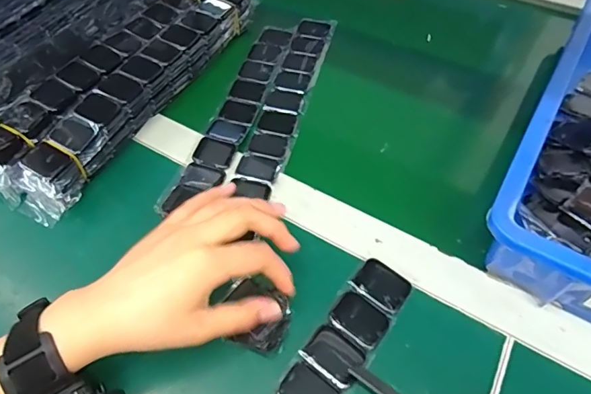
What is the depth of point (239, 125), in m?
0.477
